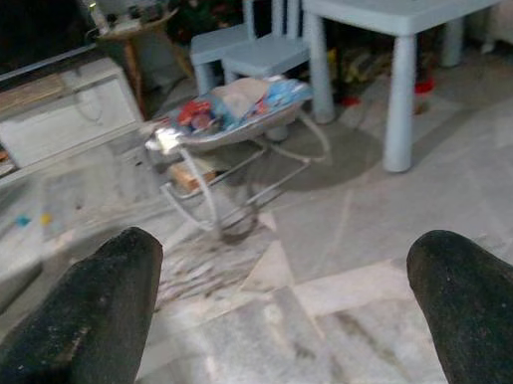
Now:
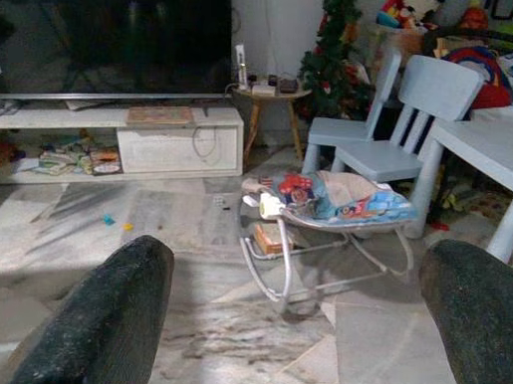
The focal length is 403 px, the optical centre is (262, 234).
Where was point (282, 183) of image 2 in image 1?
[180, 115]
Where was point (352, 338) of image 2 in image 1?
[295, 236]
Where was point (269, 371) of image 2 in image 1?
[227, 296]
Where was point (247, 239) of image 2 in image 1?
[168, 184]
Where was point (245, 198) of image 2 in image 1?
[148, 144]
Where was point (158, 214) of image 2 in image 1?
[73, 195]
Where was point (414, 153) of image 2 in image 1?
[299, 36]
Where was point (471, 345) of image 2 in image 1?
on the gripper
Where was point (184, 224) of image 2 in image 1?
[102, 194]
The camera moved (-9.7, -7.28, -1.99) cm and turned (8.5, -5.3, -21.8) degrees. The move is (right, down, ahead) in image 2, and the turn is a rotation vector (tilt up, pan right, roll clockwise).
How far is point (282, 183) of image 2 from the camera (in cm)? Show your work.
Same point in image 1: (180, 115)
Lens distortion: small
Corrected for the turn = (180, 115) rotated by (-8.5, 5.3, 21.8) degrees = (256, 163)
Disparity in x = 256 - 282 = -26 px
Pixels from centre = 256 - 262 = -6 px
Depth = (focal length * move right - pixels from centre * move ahead) / disparity = (403 * (-9.7) - (-6) * (-1.99)) / (-26) = (-3909.1 - 11.94) / (-26) = -3921.04 / (-26) = 150.8 cm
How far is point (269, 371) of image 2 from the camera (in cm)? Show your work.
Same point in image 1: (227, 296)
Lens distortion: small
Corrected for the turn = (227, 296) rotated by (-8.5, 5.3, 21.8) degrees = (231, 346)
Disparity in x = 231 - 269 = -38 px
Pixels from centre = 231 - 262 = -31 px
Depth = (focal length * move right - pixels from centre * move ahead) / disparity = (403 * (-9.7) - (-31) * (-1.99)) / (-38) = (-3909.1 - 61.69) / (-38) = -3970.79 / (-38) = 104.5 cm
